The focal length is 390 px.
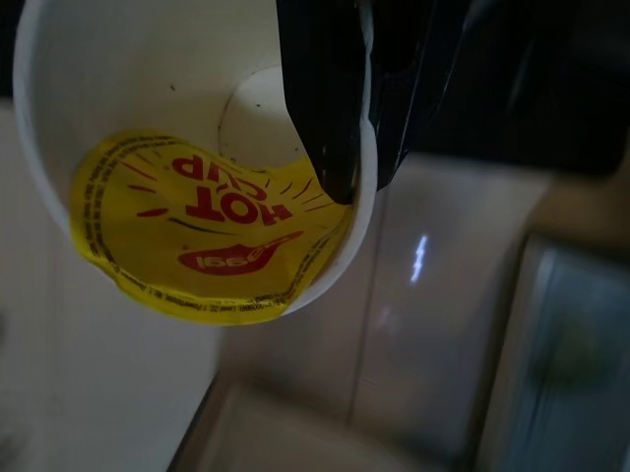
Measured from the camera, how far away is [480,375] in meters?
0.765

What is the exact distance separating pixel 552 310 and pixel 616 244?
207 mm

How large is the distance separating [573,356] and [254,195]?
712 millimetres

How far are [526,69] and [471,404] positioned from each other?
0.627 m

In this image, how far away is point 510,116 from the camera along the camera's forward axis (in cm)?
66.0

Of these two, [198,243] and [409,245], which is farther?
[409,245]

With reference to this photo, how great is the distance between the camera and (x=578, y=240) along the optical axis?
0.707 metres

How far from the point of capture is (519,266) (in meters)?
0.717

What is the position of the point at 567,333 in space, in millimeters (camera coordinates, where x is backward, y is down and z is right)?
(-638, 148, 420)

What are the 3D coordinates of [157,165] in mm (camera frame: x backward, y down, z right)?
(-123, -25, -49)

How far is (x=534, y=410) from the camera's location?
26.66 inches

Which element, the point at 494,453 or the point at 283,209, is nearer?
the point at 283,209

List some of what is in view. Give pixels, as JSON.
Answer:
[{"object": "white noodle cup", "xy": [188, 188]}]

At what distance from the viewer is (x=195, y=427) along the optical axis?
62.0cm

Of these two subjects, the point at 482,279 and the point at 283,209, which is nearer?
the point at 283,209

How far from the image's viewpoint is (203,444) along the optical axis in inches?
23.28

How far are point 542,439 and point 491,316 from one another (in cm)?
22.3

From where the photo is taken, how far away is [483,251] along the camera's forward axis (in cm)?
71.5
